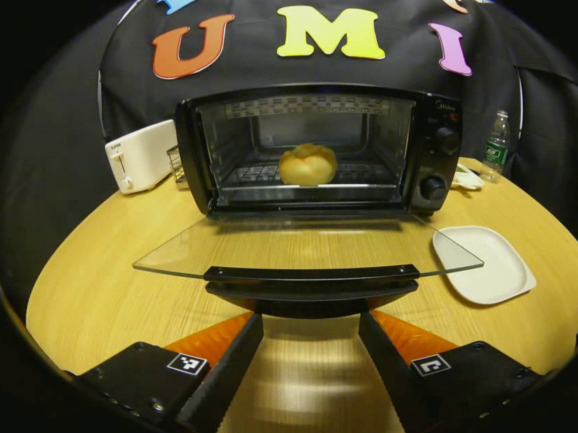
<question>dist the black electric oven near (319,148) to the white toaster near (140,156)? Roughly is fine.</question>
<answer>37 cm</answer>
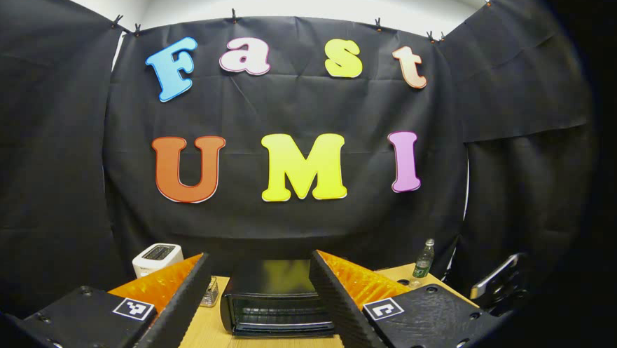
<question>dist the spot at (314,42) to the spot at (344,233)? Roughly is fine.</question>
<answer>92 cm</answer>
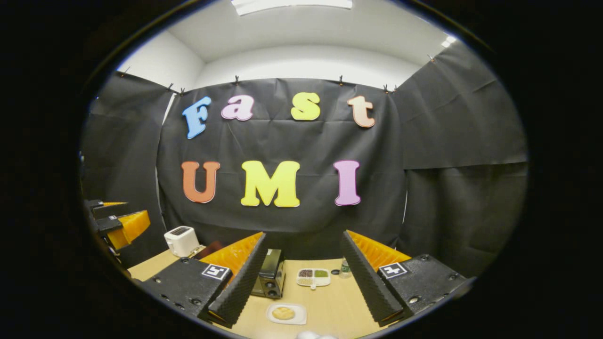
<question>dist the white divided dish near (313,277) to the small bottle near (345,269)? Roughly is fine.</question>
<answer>17 cm</answer>
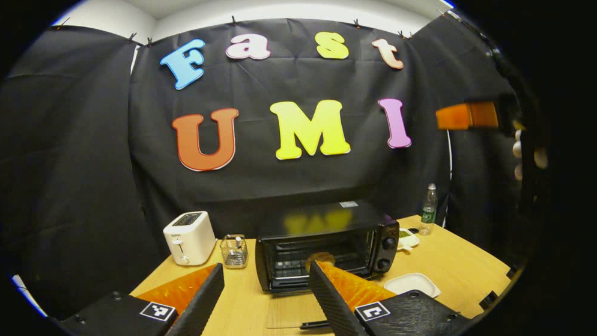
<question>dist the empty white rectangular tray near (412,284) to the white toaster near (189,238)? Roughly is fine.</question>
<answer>63 cm</answer>
